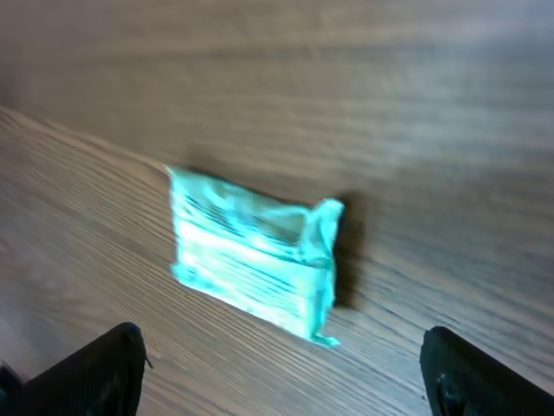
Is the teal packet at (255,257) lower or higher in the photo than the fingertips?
higher

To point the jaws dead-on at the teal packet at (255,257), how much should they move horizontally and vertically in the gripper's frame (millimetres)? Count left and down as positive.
[+17, +37]

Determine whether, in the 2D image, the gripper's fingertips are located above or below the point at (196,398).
above

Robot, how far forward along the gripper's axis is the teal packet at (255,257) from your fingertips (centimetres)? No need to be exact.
10

